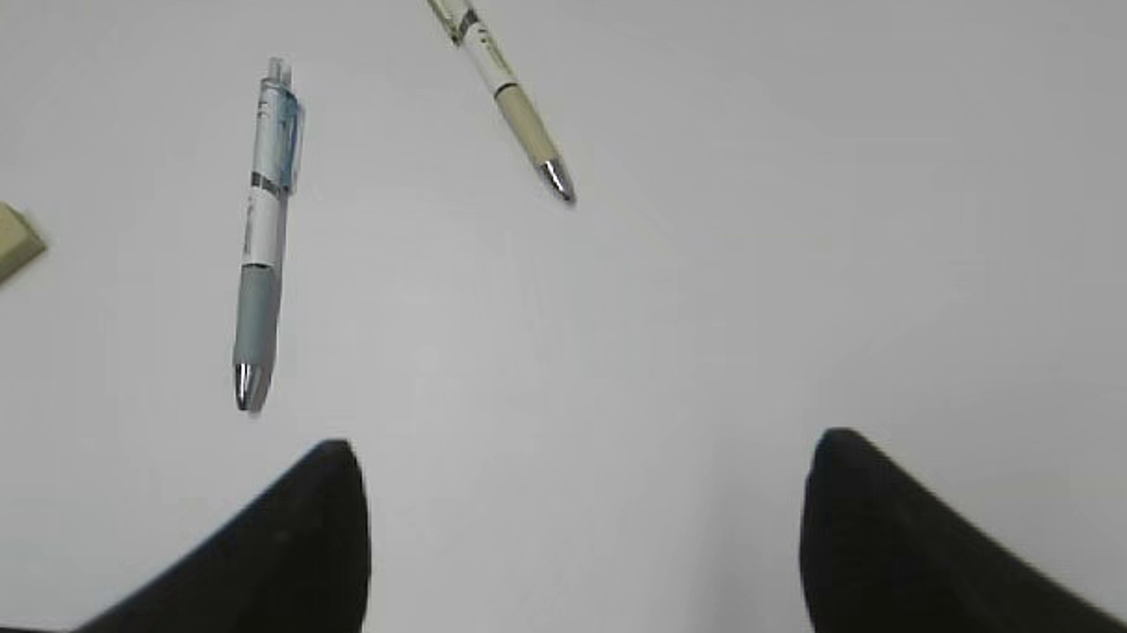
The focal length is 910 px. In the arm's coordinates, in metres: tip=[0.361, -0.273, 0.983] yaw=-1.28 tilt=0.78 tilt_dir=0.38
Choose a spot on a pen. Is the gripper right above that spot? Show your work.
Pen: at (279, 112)
Spot straight below the gripper: (628, 591)
Gap right in the picture ≈ -0.134 m
Gap up in the picture ≈ 0.184 m
Picture right, in the arm's axes = (cos(yaw), sin(yaw)) = (cos(-1.28), sin(-1.28)) = (0.287, -0.958)
Picture up, in the arm's axes = (-sin(yaw), cos(yaw)) = (0.958, 0.287)
Move = gap right · picture right + gap up · picture up = -0.134 · (0.287, -0.958) + 0.184 · (0.958, 0.287) = (0.138, 0.181) m
Goal = tip + move = (0.361, -0.273) + (0.138, 0.181) = (0.499, -0.092) m
Distance to move = √(0.138² + 0.181²) = 0.228 m
Lined up (within 0.02 m)? 0.228 ≥ 0.02, so no
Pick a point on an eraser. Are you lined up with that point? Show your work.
Eraser: at (23, 245)
Spot straight below the gripper: (628, 591)
Gap right in the picture ≈ -0.226 m
Gap up in the picture ≈ 0.128 m
Picture right, in the arm's axes = (cos(yaw), sin(yaw)) = (cos(-1.28), sin(-1.28)) = (0.287, -0.958)
Picture up, in the arm's axes = (-sin(yaw), cos(yaw)) = (0.958, 0.287)
Move = gap right · picture right + gap up · picture up = -0.226 · (0.287, -0.958) + 0.128 · (0.958, 0.287) = (0.058, 0.253) m
Goal = tip + move = (0.361, -0.273) + (0.058, 0.253) = (0.419, -0.020) m
Distance to move = √(0.058² + 0.253²) = 0.260 m
Lined up (within 0.02 m)? 0.260 ≥ 0.02, so no
